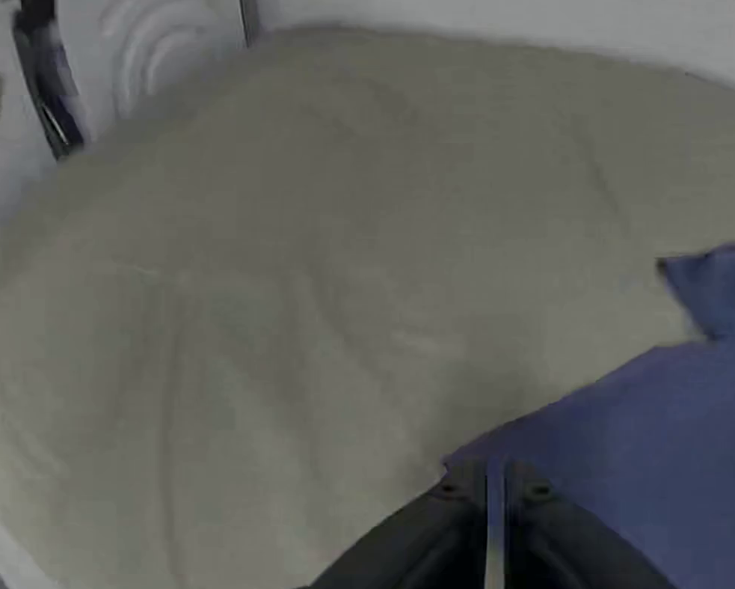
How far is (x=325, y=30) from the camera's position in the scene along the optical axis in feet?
3.18

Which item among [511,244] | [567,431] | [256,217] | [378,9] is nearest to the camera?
[567,431]

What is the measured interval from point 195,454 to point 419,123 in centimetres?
42.5

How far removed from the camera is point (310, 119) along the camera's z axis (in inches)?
21.12

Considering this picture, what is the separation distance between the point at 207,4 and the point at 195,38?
0.321ft

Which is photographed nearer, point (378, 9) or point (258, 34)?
point (378, 9)

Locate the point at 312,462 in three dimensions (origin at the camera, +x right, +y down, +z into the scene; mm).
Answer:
(-35, 92, 227)

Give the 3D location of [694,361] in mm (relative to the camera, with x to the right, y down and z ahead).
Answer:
(201, 45, 208)

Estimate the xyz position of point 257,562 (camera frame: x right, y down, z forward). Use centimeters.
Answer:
(-6.7, 13.6, 19.4)

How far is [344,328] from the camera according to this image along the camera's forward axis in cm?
28.7

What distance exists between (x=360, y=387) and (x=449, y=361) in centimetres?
5.6

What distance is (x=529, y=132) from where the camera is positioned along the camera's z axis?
0.45 meters

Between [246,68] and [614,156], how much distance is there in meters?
0.72

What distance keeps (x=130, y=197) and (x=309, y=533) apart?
44.2 centimetres

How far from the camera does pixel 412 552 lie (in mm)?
70

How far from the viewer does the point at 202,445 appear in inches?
9.68

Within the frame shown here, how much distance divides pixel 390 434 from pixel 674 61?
3.393ft

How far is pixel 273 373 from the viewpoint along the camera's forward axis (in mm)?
272

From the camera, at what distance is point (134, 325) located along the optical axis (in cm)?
32.7

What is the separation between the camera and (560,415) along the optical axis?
0.21 m

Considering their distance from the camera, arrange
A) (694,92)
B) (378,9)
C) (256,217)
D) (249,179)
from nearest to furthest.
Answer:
1. (256,217)
2. (249,179)
3. (694,92)
4. (378,9)
